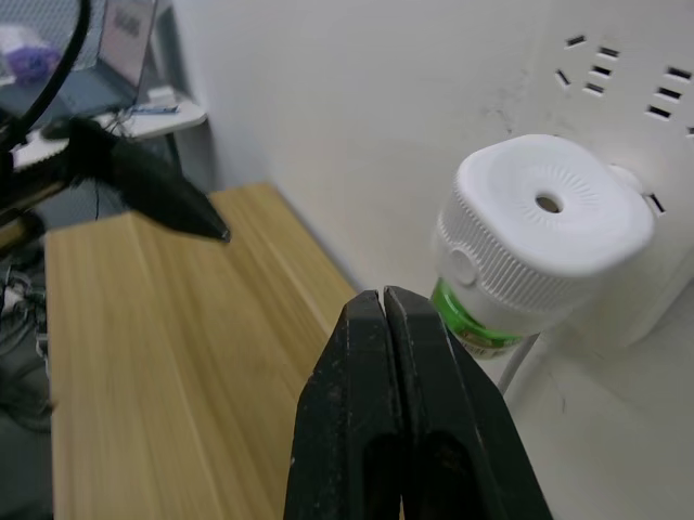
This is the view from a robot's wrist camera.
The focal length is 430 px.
### Measure the spot at <92, 122> to the spot at <393, 21>, straight line. I need it in centimeters. A rough figure will do.
The direct distance between the spot at <92, 122> and the spot at <393, 21> works out to 18 centimeters.

### From the camera, how far is the spot at <459, 176> (centimeters)? A rough figure will do.
The camera's distance to the spot at <459, 176> comes out to 13 centimeters.

### Estimate depth: the spot at <92, 122>. I need it in centimeters. A rough figure will do.
The depth of the spot at <92, 122> is 17 centimeters.

